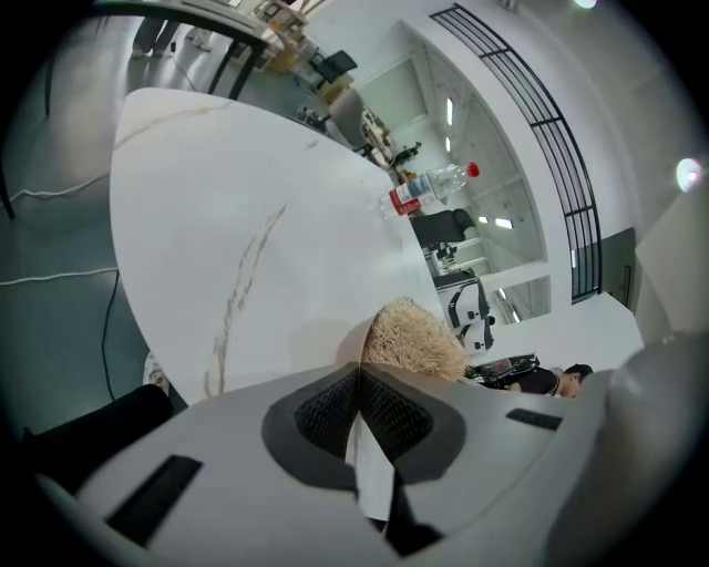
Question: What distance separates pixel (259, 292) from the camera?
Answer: 0.110 m

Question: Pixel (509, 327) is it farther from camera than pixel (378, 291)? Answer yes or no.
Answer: yes

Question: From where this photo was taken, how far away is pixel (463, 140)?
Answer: 3.517 m

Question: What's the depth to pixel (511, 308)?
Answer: 4.395 m

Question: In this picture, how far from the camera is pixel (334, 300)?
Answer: 0.170 m

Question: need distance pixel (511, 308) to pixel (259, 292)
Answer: 6.835 m

